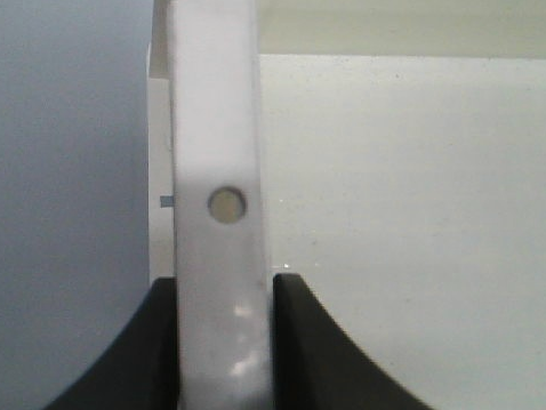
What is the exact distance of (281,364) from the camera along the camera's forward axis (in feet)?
0.317

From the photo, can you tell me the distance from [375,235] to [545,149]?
0.116 m

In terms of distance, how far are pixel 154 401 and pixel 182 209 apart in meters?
0.031

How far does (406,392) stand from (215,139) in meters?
0.049

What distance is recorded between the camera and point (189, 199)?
0.309ft

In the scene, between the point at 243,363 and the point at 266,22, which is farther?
the point at 266,22

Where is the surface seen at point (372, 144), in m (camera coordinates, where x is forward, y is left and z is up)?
(0.339, -0.059, 0.036)

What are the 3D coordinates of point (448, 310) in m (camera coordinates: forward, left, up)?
(0.326, -0.096, -0.058)

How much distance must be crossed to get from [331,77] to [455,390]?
0.179 metres

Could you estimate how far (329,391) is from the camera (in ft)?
0.257

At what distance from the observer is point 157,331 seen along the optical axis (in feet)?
0.302

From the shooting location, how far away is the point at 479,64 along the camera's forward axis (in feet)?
1.124

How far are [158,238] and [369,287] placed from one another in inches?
4.96

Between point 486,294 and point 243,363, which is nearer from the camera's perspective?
point 243,363

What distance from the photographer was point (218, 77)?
0.099 meters

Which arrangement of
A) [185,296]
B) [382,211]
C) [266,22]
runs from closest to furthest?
[185,296]
[266,22]
[382,211]

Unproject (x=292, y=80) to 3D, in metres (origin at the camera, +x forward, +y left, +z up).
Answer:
(0.311, -0.011, 0.069)

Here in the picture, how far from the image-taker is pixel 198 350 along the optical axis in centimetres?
9.3

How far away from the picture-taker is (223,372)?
0.317ft

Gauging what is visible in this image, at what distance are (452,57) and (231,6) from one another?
267 millimetres

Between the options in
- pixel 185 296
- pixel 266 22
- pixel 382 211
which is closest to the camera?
pixel 185 296

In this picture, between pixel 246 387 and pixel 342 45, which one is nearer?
pixel 246 387

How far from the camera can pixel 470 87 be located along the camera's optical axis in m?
0.339
